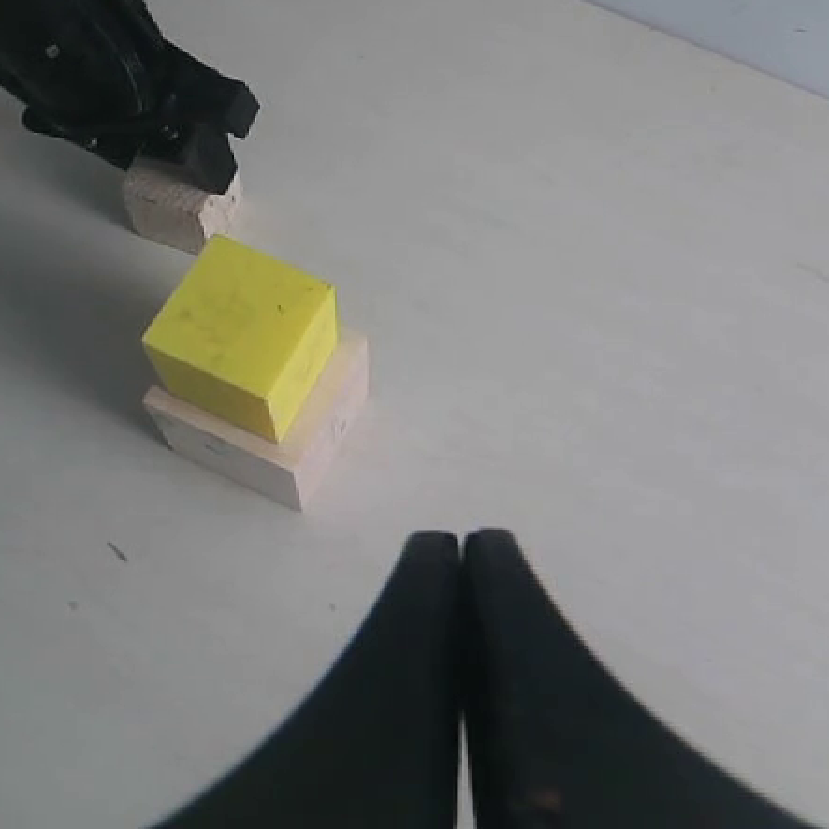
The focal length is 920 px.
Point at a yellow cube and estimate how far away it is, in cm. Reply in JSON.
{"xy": [242, 341], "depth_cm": 39.4}
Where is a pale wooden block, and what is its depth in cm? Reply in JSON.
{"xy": [173, 212], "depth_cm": 54.0}
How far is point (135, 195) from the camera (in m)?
0.532
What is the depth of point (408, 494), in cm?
51.3
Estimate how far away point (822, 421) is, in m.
0.549
